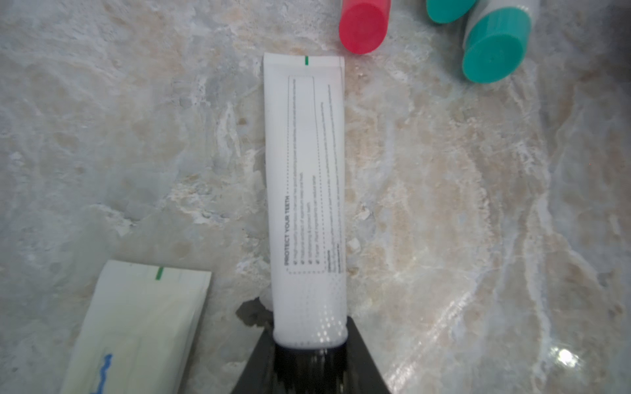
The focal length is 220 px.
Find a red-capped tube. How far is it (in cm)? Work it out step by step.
Pixel: (363, 26)
Edge pixels: (339, 22), (387, 29)
Size in the image = sqrt((387 - 339)^2 + (29 - 22)^2) = 49 px
Real size: about 2.7 cm
Distance = focal length * real size / size in the image = 220 * 2.7 / 49 = 12.1 cm
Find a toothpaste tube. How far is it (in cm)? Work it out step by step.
Pixel: (305, 190)
Edge pixels: (303, 56), (306, 348)
Size in the image = sqrt((306 - 303)^2 + (348 - 56)^2) = 292 px
Real size: about 13.3 cm
Distance = focal length * real size / size in the image = 220 * 13.3 / 292 = 10.0 cm
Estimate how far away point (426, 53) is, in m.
0.14
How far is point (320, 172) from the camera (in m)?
0.10
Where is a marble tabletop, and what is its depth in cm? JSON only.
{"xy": [137, 136], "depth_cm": 12.1}
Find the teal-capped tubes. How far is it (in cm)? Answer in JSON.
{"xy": [493, 48], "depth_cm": 11.6}
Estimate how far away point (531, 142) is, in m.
0.13
